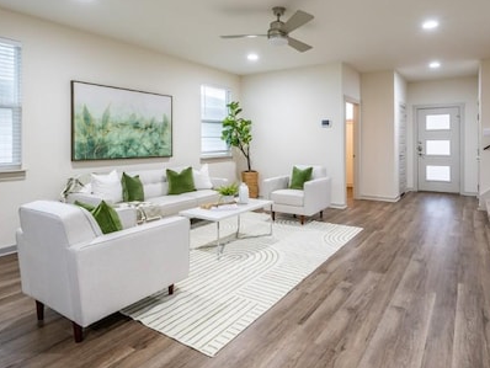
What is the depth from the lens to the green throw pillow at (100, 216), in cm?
233.4
